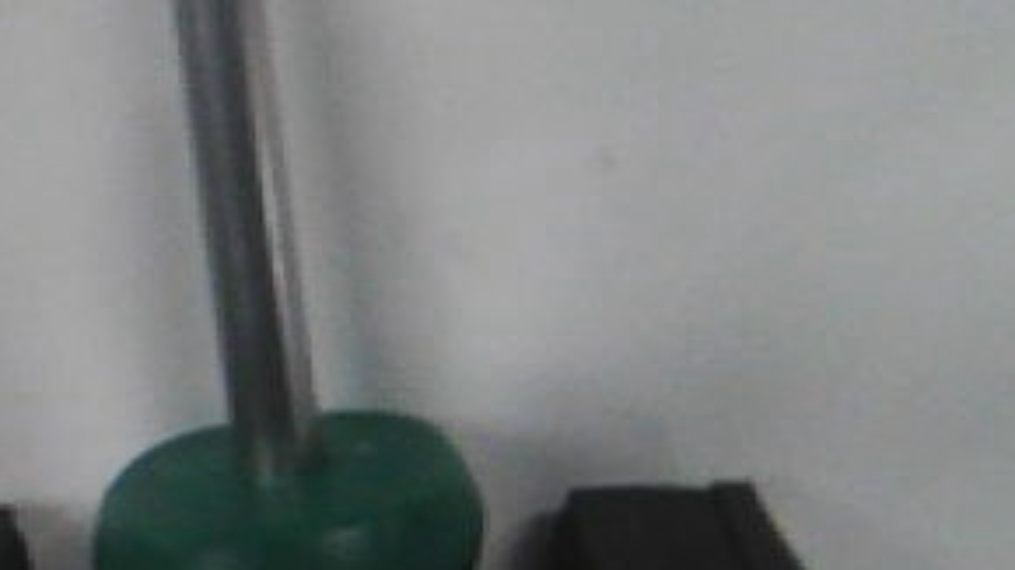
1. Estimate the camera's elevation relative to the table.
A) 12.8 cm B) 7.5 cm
A)
